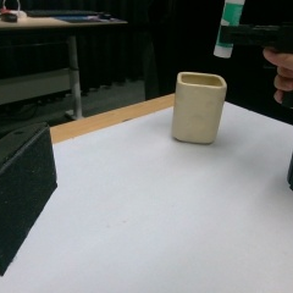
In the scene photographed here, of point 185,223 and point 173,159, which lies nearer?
point 185,223

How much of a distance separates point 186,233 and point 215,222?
0.136 ft

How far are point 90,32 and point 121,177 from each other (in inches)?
41.63

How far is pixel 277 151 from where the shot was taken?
46.4 cm

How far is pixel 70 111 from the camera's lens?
6.771 ft

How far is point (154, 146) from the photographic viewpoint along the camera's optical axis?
1.527 ft

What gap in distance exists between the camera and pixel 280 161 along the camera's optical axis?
435 millimetres

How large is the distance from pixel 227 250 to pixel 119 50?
2531 mm

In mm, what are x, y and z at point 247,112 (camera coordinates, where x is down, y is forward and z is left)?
(-79, 614, -236)

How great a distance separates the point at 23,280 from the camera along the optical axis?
0.24m

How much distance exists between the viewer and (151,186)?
0.37m

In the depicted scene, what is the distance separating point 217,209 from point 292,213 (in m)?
0.10

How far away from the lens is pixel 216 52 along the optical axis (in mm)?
385

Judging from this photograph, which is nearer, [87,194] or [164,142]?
[87,194]

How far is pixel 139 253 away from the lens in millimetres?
274

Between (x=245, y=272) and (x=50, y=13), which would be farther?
(x=50, y=13)

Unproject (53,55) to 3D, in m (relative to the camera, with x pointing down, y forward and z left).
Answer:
(-0.729, 2.136, 0.746)
